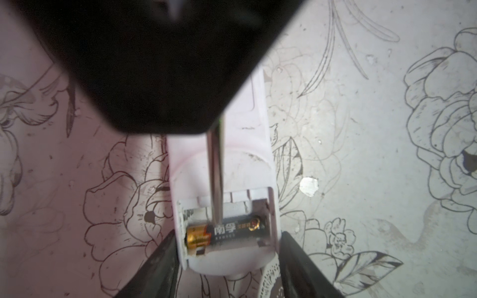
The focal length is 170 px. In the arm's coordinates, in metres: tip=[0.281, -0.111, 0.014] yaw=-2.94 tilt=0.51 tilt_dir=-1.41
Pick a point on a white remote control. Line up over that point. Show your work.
White remote control: at (246, 171)
Spot straight below the gripper: (227, 242)
Offset right in the picture ~ 0.009 m
Offset up in the picture ~ 0.038 m
Picture right, in the arm's axes = (cos(yaw), sin(yaw)) = (cos(-2.94), sin(-2.94)) = (-0.980, -0.200)
Picture up, in the arm's axes = (-sin(yaw), cos(yaw)) = (0.200, -0.980)
Move = offset right * picture right + offset up * picture up = 0.009 * (-0.980, -0.200) + 0.038 * (0.200, -0.980) = (-0.001, -0.039) m
Goal = tip + move = (0.281, -0.111) + (-0.001, -0.039) = (0.280, -0.150) m
Distance to move = sqrt((-0.001)**2 + (-0.039)**2) = 0.039 m
Lined up before moving (within 0.02 m)? 0.039 >= 0.02, so no
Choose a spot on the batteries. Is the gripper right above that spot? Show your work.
Batteries: at (226, 231)
Spot straight below the gripper: (227, 242)
Offset right in the picture ~ -0.001 m
Offset up in the picture ~ 0.006 m
Picture right, in the arm's axes = (cos(yaw), sin(yaw)) = (cos(-2.94), sin(-2.94)) = (-0.980, -0.200)
Picture up, in the arm's axes = (-sin(yaw), cos(yaw)) = (0.200, -0.980)
Move = offset right * picture right + offset up * picture up = -0.001 * (-0.980, -0.200) + 0.006 * (0.200, -0.980) = (0.002, -0.006) m
Goal = tip + move = (0.281, -0.111) + (0.002, -0.006) = (0.283, -0.117) m
Distance to move = sqrt(0.002**2 + (-0.006)**2) = 0.006 m
Lined up (within 0.02 m)? 0.006 < 0.02, so yes
